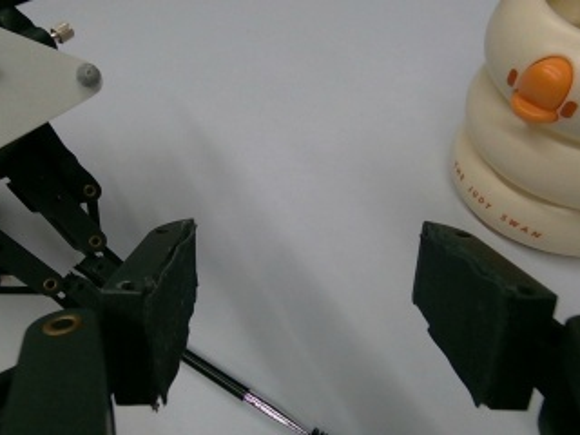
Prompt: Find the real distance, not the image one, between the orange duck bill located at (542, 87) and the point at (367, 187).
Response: Looks like 10.5cm.

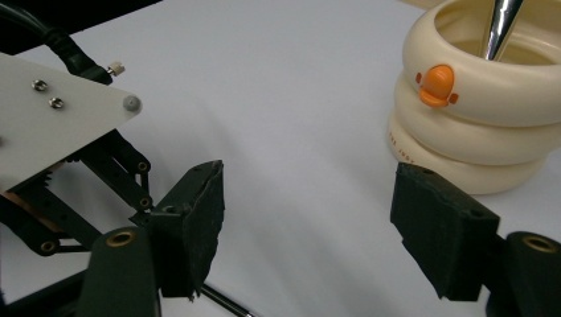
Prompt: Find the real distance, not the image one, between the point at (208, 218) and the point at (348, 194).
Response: Looks like 14.7cm.

